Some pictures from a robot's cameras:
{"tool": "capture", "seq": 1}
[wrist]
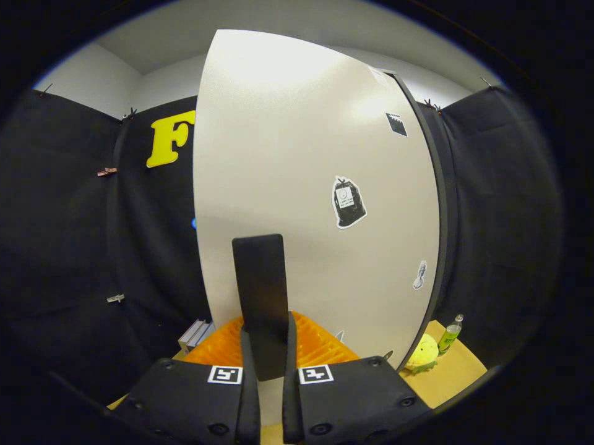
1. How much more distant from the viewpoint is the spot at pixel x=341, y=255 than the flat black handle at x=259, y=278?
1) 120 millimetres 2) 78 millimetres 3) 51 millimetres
2
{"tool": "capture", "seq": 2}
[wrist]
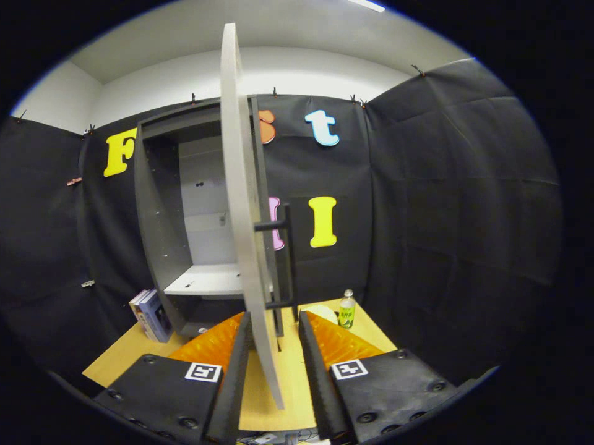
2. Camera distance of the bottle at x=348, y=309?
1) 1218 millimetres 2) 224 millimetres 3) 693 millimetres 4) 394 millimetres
3
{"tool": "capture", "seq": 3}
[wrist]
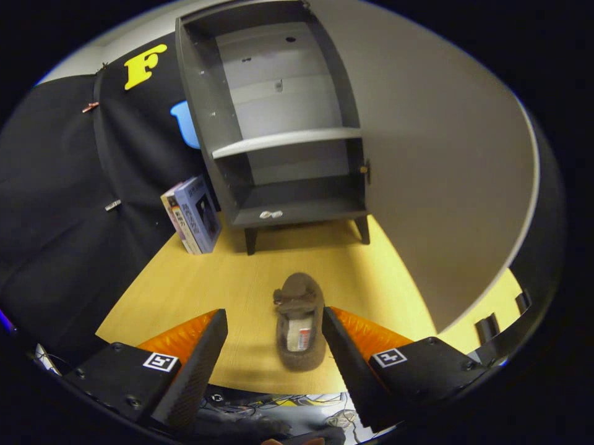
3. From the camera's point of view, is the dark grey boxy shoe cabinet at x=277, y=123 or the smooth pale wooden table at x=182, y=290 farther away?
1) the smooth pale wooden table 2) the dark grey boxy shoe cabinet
2
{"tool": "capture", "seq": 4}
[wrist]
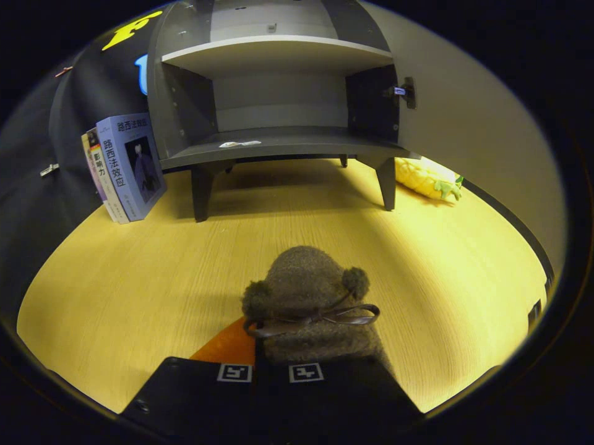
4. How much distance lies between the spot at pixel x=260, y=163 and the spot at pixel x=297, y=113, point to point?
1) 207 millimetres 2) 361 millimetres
1
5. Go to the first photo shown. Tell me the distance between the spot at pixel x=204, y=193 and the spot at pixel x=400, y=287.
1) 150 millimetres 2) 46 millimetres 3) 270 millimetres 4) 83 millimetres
3
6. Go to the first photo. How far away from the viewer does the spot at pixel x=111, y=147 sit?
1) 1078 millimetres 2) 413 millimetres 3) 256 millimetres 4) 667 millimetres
4
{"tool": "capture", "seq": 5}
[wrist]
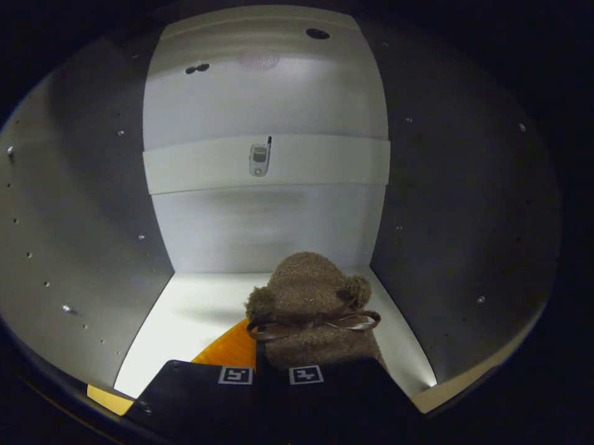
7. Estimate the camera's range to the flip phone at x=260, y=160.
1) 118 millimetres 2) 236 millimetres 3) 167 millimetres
2
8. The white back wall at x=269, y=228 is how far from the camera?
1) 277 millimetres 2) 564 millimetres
1
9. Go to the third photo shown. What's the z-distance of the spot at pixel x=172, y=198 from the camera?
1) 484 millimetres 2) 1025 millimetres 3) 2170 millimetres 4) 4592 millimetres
1
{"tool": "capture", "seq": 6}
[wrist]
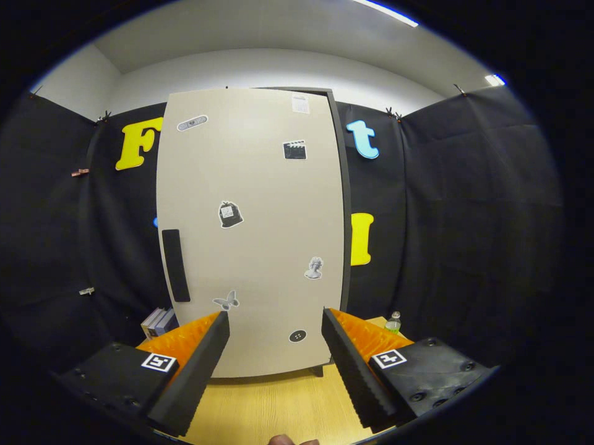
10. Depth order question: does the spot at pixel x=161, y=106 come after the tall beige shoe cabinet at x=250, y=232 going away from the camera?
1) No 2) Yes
2
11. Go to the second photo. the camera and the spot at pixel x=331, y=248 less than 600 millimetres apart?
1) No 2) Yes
1
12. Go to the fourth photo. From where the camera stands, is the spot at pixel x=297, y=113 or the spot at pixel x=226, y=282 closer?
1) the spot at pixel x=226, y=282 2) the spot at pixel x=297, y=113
1
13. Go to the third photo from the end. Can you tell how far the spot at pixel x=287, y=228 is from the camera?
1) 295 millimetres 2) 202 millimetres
1
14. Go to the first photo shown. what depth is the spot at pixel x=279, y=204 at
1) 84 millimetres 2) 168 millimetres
2
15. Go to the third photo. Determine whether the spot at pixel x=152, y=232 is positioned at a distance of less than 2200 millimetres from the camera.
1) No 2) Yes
2
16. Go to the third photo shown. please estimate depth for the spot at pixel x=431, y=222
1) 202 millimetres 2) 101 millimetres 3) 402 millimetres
1
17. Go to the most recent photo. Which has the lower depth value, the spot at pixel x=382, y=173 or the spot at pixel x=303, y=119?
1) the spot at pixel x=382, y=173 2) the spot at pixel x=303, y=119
2
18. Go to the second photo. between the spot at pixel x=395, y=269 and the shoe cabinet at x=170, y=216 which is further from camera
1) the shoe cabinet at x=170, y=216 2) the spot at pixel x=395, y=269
2
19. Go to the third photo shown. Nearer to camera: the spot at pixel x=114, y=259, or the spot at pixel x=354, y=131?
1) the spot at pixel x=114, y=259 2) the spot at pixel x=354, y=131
2
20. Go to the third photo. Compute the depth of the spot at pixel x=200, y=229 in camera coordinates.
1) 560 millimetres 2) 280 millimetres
1
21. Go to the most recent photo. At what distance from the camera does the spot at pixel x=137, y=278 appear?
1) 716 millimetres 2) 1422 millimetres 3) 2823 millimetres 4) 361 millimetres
1
